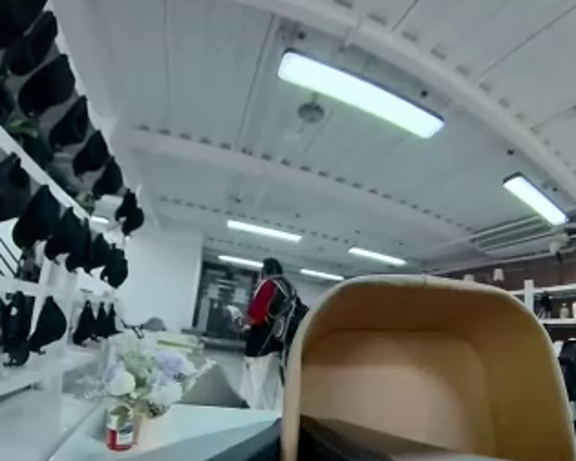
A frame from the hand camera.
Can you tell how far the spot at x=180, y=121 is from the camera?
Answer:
2.763 meters
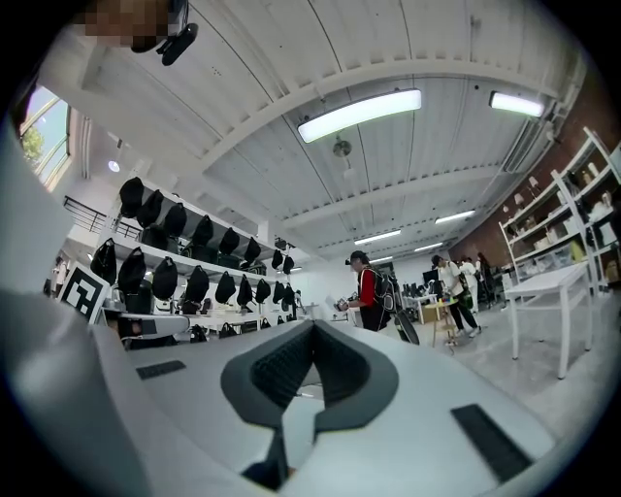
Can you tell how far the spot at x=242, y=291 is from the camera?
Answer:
1.193 meters
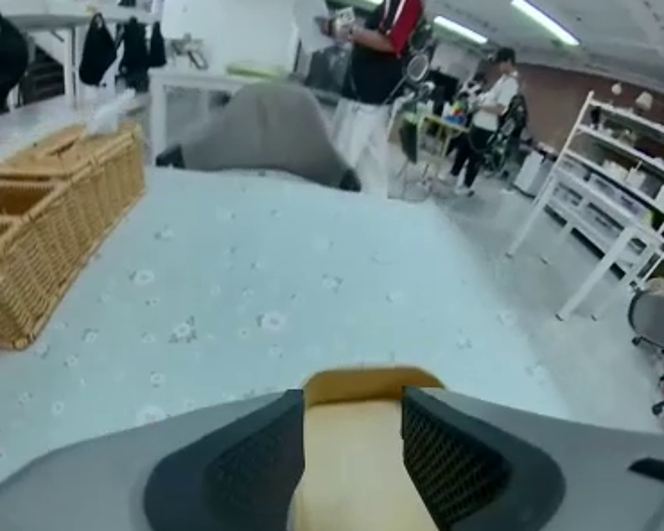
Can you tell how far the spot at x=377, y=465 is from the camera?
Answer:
0.172 meters
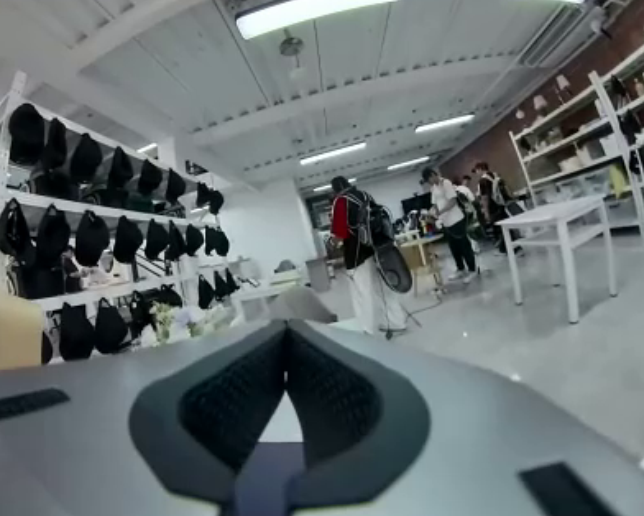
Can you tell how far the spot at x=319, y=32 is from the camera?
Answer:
1.668 meters
